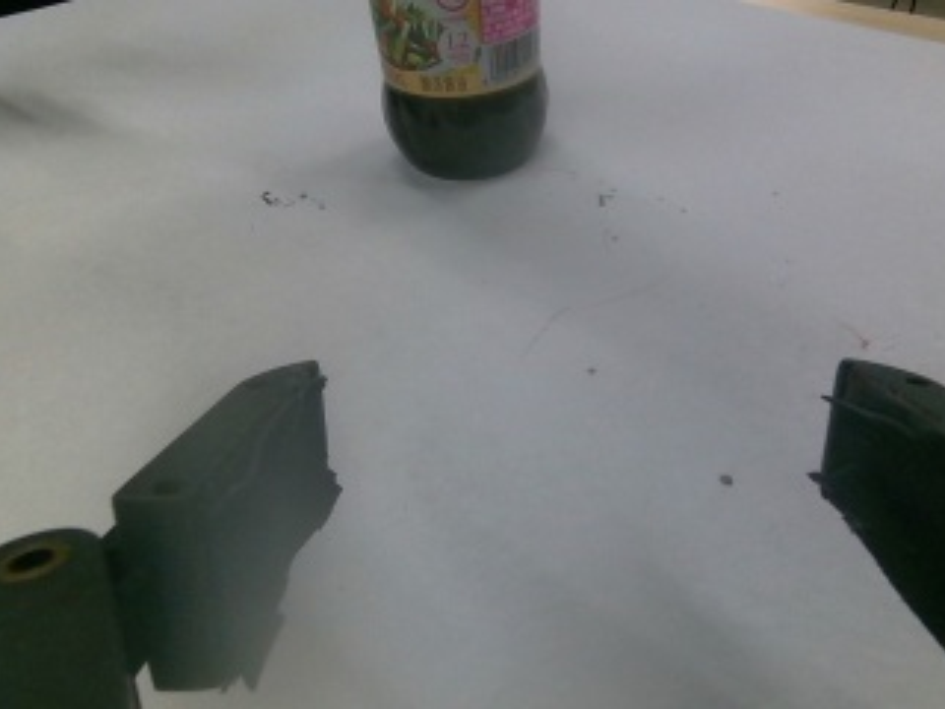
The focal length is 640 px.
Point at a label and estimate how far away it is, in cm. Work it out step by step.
Position in the image: (459, 45)
Endpoints: (379, 48), (538, 48)
Apparent size = 538 - 379 = 159 px
Physical size ≈ 5.6 cm
Distance = focal length · physical size / apparent size = 640 · 5.6 / 159 = 22.5 cm
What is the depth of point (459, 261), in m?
0.218
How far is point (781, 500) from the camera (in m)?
0.147
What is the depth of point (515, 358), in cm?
18.4
